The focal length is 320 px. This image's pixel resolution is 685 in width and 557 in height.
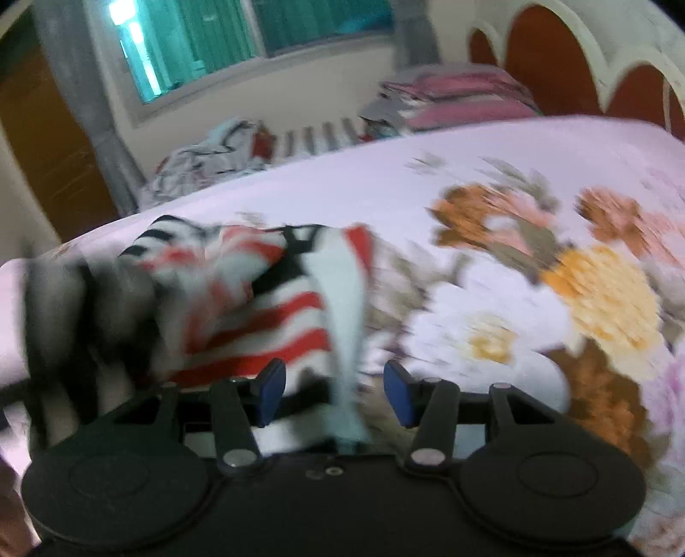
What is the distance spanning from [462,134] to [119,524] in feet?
1.71

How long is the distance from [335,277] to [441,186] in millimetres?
178

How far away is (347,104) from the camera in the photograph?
153.5 cm

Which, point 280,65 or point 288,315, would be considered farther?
point 280,65

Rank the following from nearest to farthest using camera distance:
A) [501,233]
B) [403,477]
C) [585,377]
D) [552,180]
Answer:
[403,477]
[585,377]
[501,233]
[552,180]

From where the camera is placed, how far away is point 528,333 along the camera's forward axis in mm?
186

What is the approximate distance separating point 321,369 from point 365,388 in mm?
33

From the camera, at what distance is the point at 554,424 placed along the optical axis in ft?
0.20

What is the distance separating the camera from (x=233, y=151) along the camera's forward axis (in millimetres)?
1244

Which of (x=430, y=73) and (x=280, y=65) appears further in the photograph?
(x=280, y=65)

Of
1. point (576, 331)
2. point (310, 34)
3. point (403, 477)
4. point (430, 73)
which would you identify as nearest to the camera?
point (403, 477)

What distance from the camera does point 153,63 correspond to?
1.29 metres

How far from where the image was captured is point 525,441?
56 millimetres

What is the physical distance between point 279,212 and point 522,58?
4.198ft

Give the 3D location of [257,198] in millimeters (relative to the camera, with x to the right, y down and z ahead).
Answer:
(-109, -125, 403)

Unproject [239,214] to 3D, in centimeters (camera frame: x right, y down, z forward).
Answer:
(-12.7, -9.9, 38.4)

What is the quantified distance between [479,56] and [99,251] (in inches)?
69.78

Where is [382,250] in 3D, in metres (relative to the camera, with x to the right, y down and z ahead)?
(0.039, -0.037, 0.278)

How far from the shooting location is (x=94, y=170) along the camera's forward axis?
59.88 inches

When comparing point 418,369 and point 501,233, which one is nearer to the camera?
point 418,369

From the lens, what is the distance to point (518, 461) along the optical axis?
50mm

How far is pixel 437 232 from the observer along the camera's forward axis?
10.93 inches

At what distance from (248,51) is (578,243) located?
1.88 meters
